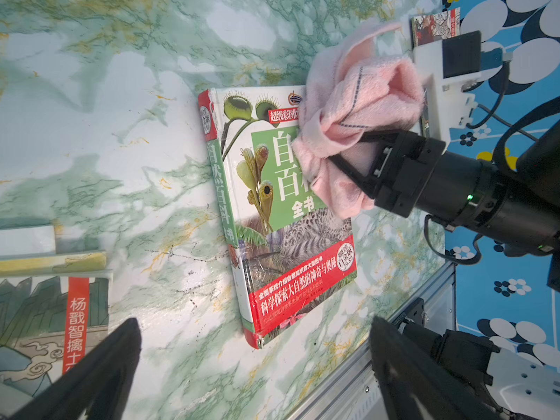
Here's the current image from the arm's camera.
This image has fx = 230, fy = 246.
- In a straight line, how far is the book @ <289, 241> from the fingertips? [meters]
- around 0.181 m
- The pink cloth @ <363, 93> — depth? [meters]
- around 0.215 m
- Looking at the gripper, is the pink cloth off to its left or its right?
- right
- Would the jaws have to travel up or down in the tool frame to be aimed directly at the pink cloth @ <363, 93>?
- up
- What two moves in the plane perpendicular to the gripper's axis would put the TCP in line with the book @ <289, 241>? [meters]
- right by 0.045 m; down by 0.076 m
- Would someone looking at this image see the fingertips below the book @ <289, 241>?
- yes
